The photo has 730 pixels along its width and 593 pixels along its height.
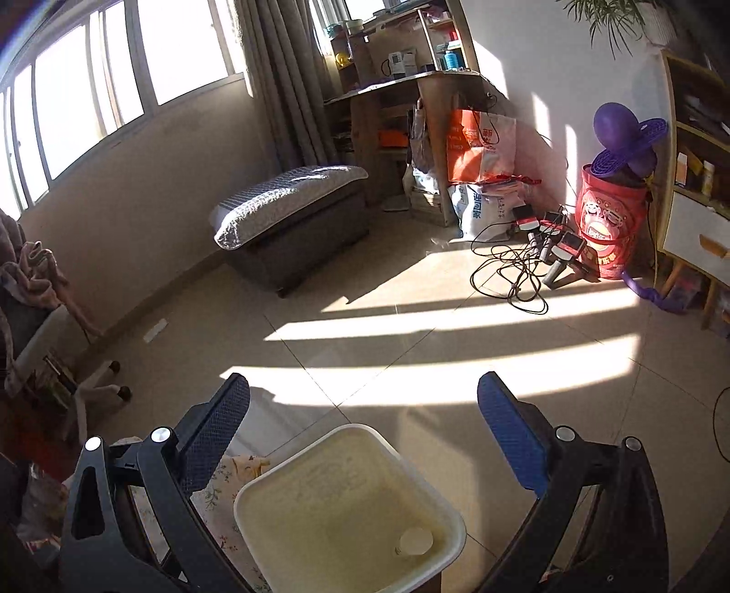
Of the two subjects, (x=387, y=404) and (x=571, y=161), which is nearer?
(x=387, y=404)

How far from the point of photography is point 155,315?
129.4cm

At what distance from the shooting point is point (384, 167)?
1566mm

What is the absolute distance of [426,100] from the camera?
875 millimetres

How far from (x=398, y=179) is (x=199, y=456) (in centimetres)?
181.5

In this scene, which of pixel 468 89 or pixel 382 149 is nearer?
pixel 468 89

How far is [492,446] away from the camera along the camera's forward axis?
0.467 m

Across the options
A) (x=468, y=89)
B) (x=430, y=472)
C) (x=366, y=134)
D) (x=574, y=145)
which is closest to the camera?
(x=430, y=472)

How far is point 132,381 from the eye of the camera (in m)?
0.894

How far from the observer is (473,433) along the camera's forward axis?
0.504m

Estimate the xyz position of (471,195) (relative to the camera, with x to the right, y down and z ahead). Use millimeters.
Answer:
(405, -391, 972)

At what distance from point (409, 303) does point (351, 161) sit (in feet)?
3.358

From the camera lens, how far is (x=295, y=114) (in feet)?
4.150

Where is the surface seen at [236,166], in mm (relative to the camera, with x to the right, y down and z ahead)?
(-755, -772, 1398)

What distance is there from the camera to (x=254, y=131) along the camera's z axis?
4.462 feet

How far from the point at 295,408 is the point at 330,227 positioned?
740 millimetres

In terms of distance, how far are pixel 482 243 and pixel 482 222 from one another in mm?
87
